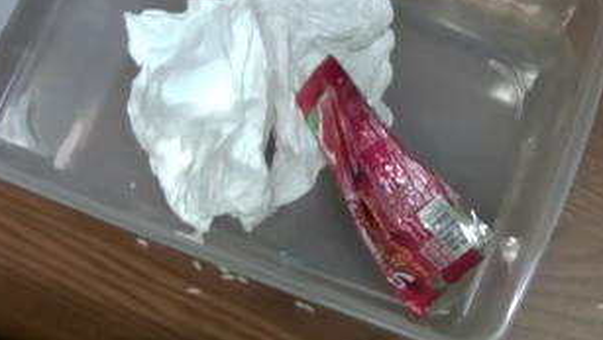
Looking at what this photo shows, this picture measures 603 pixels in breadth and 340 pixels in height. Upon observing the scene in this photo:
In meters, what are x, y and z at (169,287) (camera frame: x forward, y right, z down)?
(0.375, -0.072, 0.067)

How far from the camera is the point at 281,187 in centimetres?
35.4

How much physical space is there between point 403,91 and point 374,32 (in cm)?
3.9

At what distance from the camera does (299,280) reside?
0.354 m

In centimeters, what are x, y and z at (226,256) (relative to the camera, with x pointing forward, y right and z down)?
(36.4, -4.0, 4.8)

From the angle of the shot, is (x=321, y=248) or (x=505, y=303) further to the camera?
(x=321, y=248)

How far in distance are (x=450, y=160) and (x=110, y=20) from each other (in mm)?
221

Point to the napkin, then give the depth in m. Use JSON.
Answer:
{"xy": [230, 93], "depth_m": 0.368}

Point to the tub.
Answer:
(554, 124)

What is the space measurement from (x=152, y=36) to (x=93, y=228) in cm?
11.6

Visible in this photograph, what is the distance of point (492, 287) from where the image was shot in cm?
33.4

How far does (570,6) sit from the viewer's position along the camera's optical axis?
0.308m

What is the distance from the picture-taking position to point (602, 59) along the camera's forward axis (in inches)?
10.33

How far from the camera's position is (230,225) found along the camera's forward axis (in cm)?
37.2

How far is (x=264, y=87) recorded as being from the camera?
0.362 meters

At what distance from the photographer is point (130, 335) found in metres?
0.373

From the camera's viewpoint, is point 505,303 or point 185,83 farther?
point 185,83

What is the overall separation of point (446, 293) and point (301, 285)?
8.0cm

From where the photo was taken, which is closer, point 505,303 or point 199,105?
point 505,303
